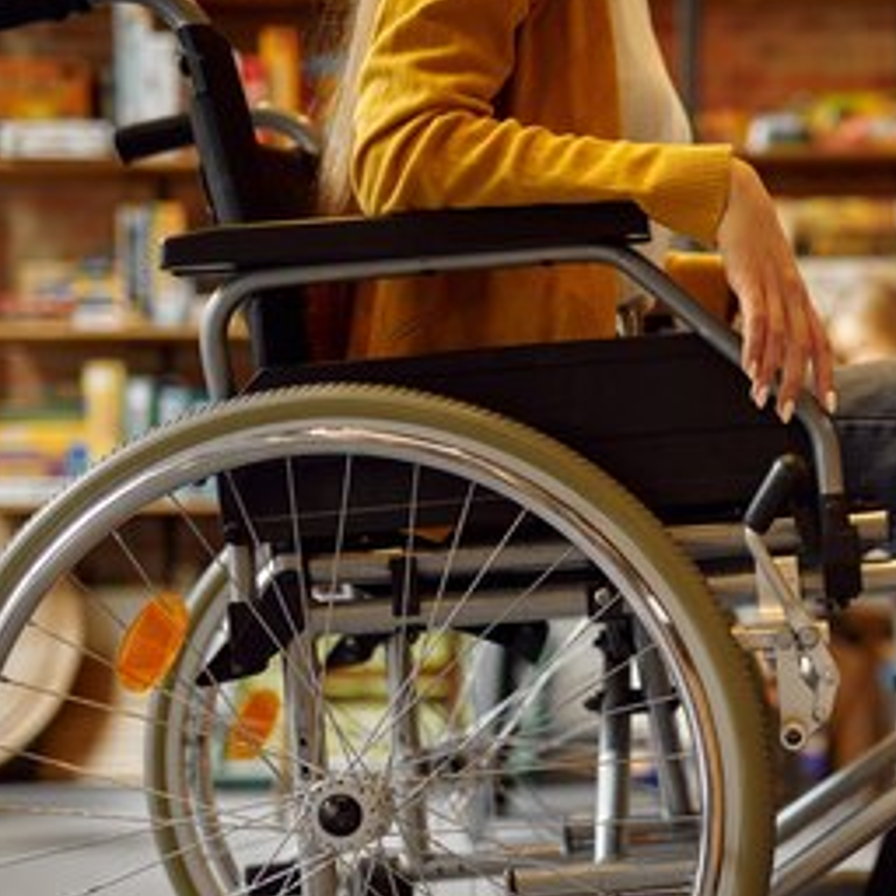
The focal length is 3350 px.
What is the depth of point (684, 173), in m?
2.329
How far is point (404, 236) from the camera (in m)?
2.288
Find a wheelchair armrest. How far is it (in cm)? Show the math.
Location: (400, 236)
Edges: (162, 253), (645, 218)
Span in the image = √((645 - 162)² + (253 - 218)²) = 484 px
Actual span ≈ 33.0 cm
Distance from the camera = focal length × actual span / span in the image = 3350 × 33.0 / 484 = 228.4 cm
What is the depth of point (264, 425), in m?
2.289
